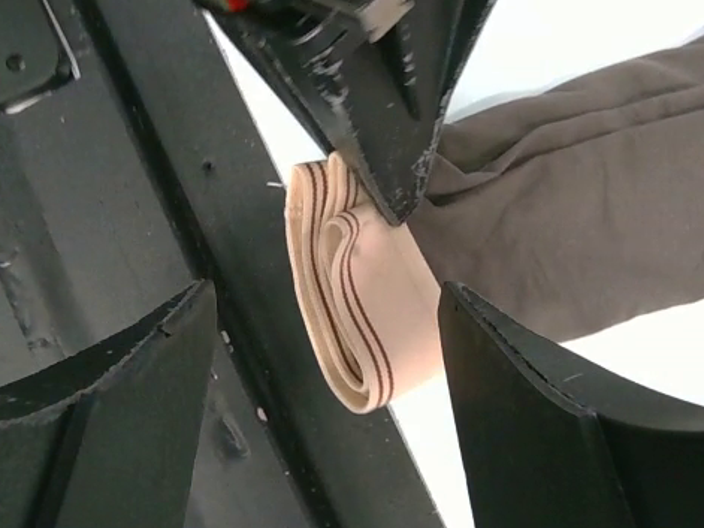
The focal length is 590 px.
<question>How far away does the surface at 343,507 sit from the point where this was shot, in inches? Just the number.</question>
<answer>8.8</answer>
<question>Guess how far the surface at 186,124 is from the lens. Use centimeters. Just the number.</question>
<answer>22.2</answer>
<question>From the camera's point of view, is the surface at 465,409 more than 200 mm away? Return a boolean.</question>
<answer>false</answer>
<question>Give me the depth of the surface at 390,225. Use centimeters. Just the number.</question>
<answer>19.9</answer>
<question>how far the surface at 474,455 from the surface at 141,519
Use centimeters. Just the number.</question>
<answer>6.3</answer>
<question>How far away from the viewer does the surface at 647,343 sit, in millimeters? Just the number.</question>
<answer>241</answer>
